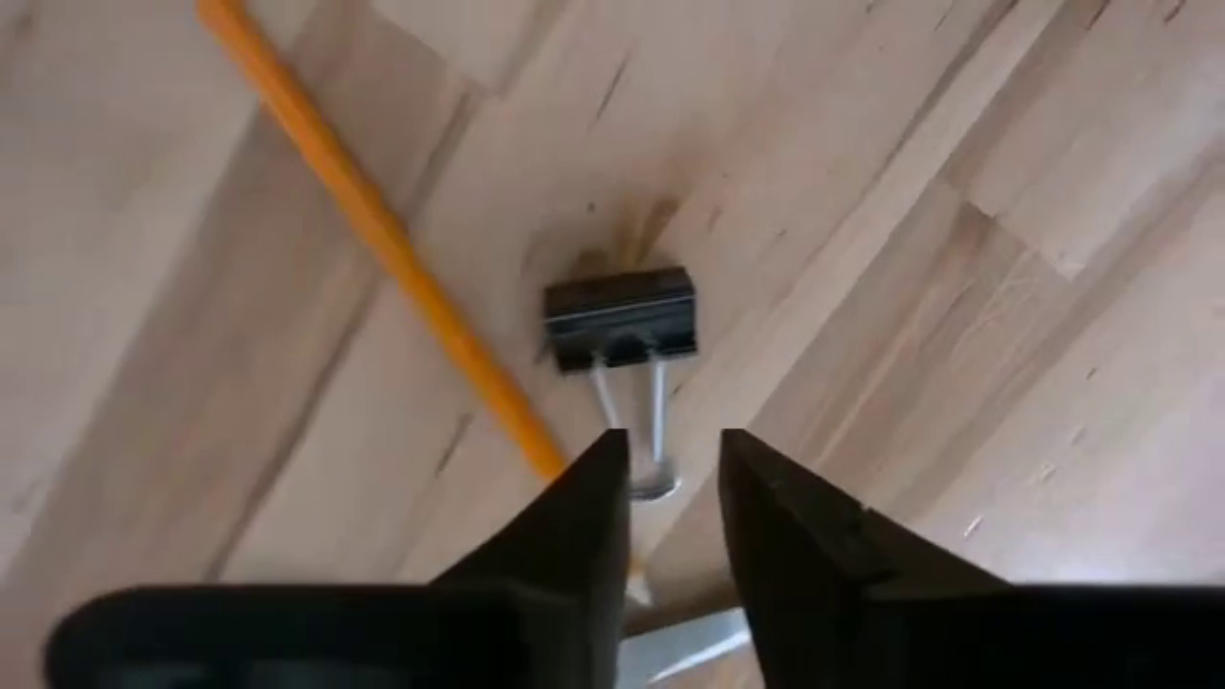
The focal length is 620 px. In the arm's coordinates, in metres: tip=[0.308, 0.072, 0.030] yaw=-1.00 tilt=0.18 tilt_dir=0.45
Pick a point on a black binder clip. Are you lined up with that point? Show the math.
Black binder clip: pixel (619, 316)
Where the gripper would land: (665, 396)
Offset right in the image ≈ -0.011 m
Offset up in the image ≈ 0.019 m
Image right, in the arm's axes = (cos(yaw), sin(yaw)) = (cos(-1.00), sin(-1.00)) = (0.540, -0.841)
Image up, in the arm's axes = (-sin(yaw), cos(yaw)) = (0.841, 0.540)
Move = offset right × image right + offset up × image up = -0.011 × (0.540, -0.841) + 0.019 × (0.841, 0.540) = (0.010, 0.020) m
Goal = tip + move = (0.308, 0.072) + (0.010, 0.020) = (0.318, 0.092) m
Length of the move = √(0.010² + 0.020²) = 0.022 m
Lined up (within 0.02 m)? 0.022 ≥ 0.02, so no
